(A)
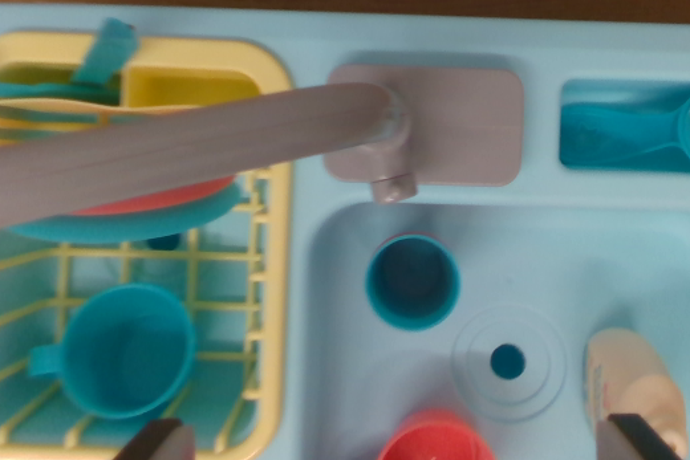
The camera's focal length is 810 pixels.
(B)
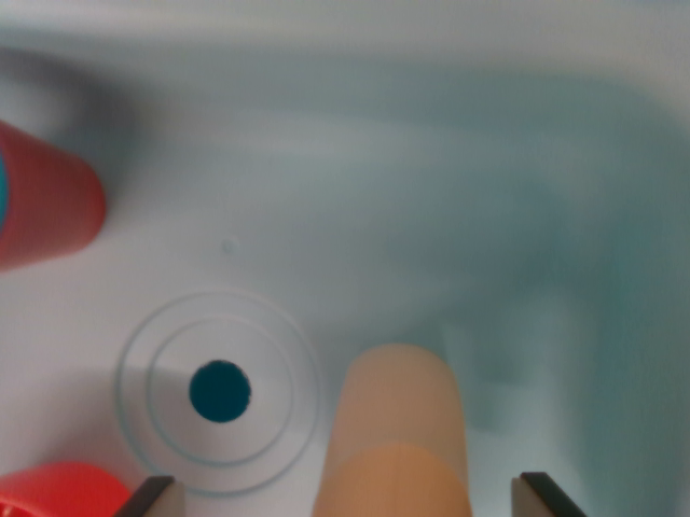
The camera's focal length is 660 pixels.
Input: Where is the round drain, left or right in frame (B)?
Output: left
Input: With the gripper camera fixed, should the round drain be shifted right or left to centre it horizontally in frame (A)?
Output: left
